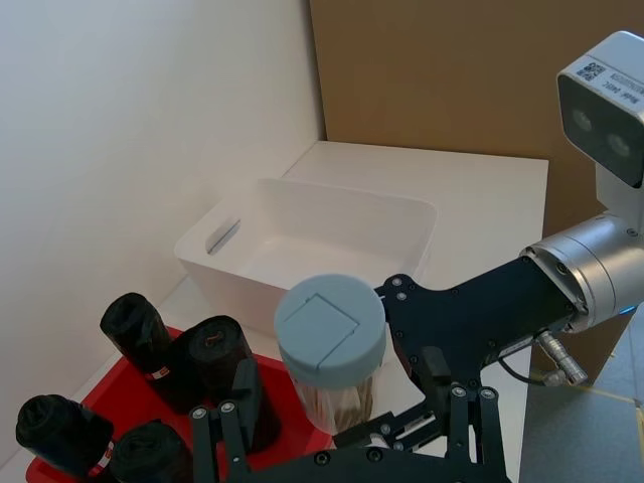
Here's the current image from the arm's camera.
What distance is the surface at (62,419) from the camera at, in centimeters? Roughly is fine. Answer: About 29 centimeters.
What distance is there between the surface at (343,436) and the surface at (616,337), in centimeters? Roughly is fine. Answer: About 101 centimeters.
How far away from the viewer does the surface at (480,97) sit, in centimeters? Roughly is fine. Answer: About 73 centimeters.
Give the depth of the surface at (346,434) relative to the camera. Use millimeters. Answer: About 198 millimeters.
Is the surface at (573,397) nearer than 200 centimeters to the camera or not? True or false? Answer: True.
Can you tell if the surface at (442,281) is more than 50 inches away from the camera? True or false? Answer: False.
